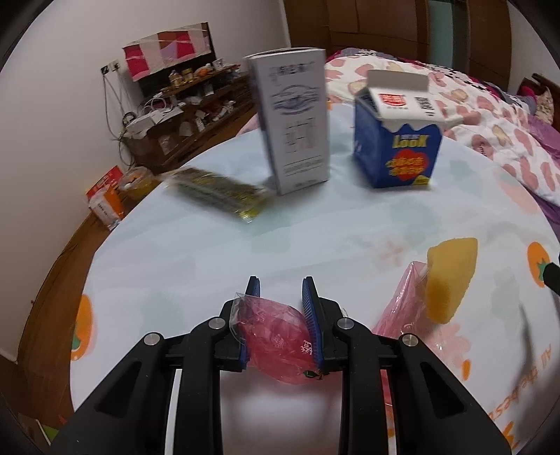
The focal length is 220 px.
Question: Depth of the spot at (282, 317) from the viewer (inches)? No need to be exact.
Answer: 3 inches.

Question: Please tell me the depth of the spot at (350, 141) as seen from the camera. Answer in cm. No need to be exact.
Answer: 25 centimeters.

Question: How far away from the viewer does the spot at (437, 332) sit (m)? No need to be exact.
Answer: 0.09 meters.

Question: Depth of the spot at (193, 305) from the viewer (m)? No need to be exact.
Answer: 0.14 meters.

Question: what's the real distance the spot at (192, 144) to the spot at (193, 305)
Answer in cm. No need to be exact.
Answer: 172 centimeters.

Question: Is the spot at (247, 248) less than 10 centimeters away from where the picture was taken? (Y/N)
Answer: N.

